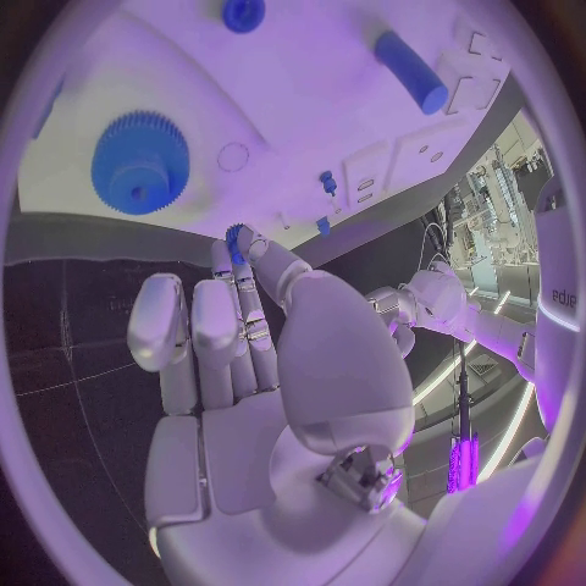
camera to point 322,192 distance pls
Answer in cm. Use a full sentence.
The camera sees point 322,192 at a depth of 19.2 cm.

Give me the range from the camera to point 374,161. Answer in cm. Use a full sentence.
In this image, the depth of point 374,161 is roughly 14.6 cm.

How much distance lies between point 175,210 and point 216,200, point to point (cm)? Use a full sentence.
Measured in 3D, the distance from point 175,210 to point 216,200 is 3.9 cm.

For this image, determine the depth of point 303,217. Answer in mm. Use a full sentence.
The estimated depth of point 303,217 from the camera is 243 mm.

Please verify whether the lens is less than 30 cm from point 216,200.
Yes

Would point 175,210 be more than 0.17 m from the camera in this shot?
No

